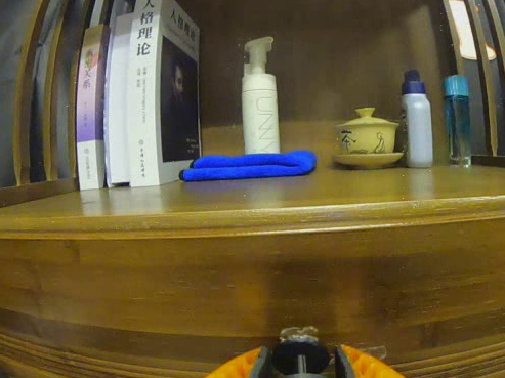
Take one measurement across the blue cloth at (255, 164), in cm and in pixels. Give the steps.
True size: about 14.4 cm
Edges: (184, 169), (316, 161)
Size in pixels = sqrt((316 - 184)^2 + (169 - 161)^2) = 132 px
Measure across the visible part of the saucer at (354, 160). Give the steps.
True size: about 7.5 cm
Edges: (335, 161), (398, 160)
Size in pixels = sqrt((398 - 335)^2 + (161 - 160)^2) = 63 px
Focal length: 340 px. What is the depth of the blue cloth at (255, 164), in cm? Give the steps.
Depth = focal length * true size / size in pixels = 340 * 14.4 / 132 = 37.1 cm
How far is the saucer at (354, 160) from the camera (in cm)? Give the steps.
Depth = focal length * true size / size in pixels = 340 * 7.5 / 63 = 40.5 cm
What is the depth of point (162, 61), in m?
0.310
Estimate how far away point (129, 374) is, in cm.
14.8
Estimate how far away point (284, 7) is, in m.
0.435
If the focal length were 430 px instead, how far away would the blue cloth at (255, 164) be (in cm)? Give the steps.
Depth = focal length * true size / size in pixels = 430 * 14.4 / 132 = 46.9 cm
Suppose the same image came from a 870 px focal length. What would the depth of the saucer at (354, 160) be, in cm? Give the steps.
Depth = focal length * true size / size in pixels = 870 * 7.5 / 63 = 103.6 cm
